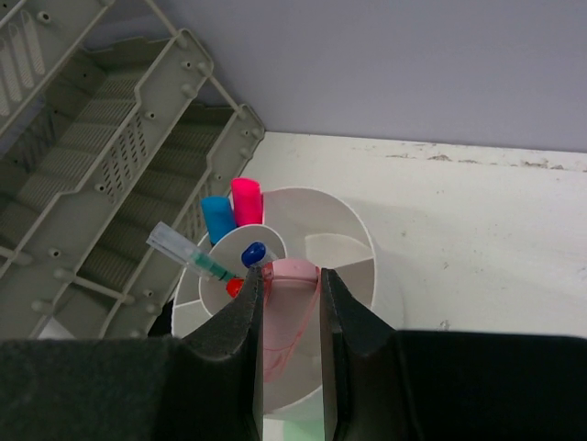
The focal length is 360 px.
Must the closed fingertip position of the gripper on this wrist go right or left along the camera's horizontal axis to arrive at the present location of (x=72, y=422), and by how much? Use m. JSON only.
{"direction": "left", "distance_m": 0.017}

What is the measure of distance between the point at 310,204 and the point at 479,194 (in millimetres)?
141

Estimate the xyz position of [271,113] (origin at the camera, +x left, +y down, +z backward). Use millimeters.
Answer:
(31, -128, -422)

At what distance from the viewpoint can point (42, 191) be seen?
0.424 metres

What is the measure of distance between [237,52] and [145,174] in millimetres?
262

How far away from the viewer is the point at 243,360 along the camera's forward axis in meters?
0.079

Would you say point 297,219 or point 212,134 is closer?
point 297,219

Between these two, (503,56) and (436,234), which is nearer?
(503,56)

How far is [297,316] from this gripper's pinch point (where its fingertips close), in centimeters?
1.7

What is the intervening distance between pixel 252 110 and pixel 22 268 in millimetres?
279

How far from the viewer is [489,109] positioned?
0.909ft

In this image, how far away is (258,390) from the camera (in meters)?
0.105

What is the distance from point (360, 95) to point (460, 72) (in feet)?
0.299

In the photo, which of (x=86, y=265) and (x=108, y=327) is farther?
(x=86, y=265)

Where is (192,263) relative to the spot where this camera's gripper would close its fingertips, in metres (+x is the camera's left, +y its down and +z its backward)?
(0.060, 0.000, -0.063)

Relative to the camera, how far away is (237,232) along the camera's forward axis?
224mm

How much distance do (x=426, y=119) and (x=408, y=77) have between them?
0.153ft

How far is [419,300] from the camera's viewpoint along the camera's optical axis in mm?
272

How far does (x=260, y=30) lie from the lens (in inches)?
12.46

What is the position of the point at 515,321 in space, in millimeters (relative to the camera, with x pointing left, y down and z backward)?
(-144, 65, -237)

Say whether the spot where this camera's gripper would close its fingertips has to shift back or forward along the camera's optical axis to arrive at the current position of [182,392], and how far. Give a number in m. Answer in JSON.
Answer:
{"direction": "back", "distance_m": 0.103}

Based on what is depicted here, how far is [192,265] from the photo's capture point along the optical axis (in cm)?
21.3

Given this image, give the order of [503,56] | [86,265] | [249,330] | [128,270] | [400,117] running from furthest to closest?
[86,265] → [128,270] → [400,117] → [503,56] → [249,330]

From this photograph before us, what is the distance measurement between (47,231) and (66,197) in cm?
3.1

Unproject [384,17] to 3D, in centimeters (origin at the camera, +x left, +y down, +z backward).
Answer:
(-6.1, -14.4, -25.1)

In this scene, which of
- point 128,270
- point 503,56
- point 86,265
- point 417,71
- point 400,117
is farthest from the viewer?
point 86,265

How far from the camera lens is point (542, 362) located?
0.106 feet
